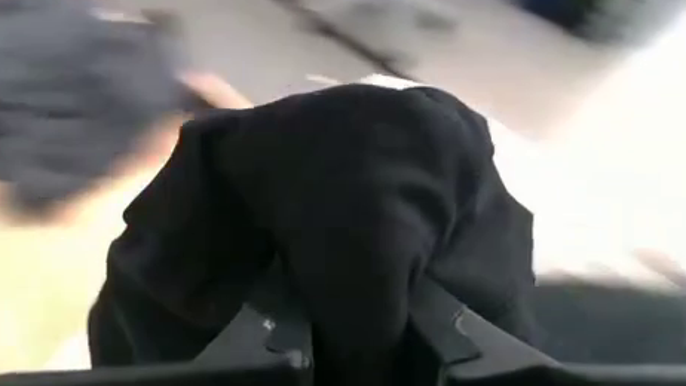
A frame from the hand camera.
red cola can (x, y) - Red cola can not visible
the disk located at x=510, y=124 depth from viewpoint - Disk not visible
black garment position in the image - x=331, y=216
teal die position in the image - Not visible
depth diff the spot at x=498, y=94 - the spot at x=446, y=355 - 2.2 m
